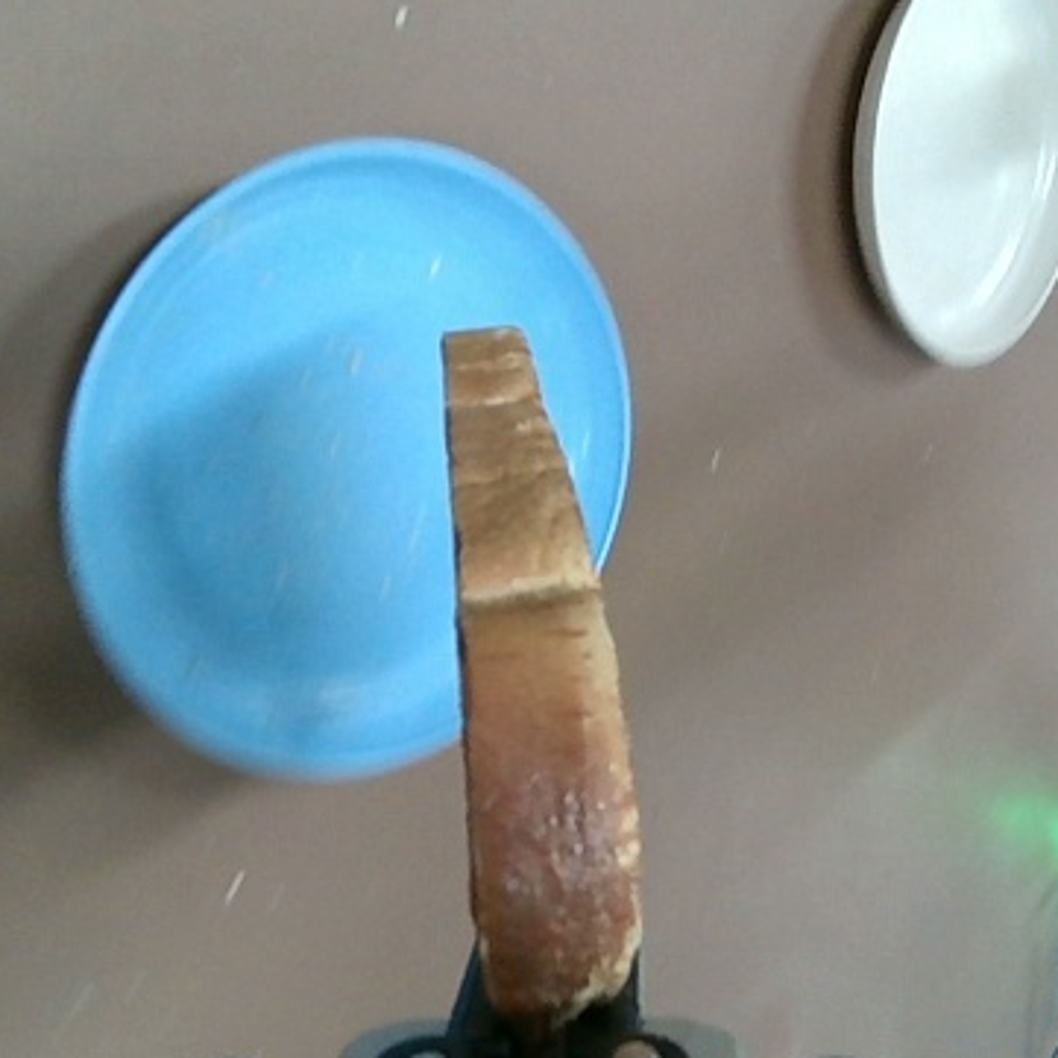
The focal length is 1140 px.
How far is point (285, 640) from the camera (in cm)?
37.1
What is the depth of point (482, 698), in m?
0.122
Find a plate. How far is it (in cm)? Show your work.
Position in the image: (256, 455)
Endpoints: (135, 696), (544, 205)
Span in the image = √((544 - 135)² + (696 - 205)²) = 639 px
Real span ≈ 20.5 cm
Distance = focal length · real span / span in the image = 1140 · 20.5 / 639 = 36.6 cm
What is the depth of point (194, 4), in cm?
31.7
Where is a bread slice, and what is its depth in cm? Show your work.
Position in the image: (543, 713)
Endpoints: (463, 683), (618, 674)
Span in the image = √((618 - 463)² + (683 - 674)²) = 155 px
Real span ≈ 1.7 cm
Distance = focal length · real span / span in the image = 1140 · 1.7 / 155 = 12.5 cm
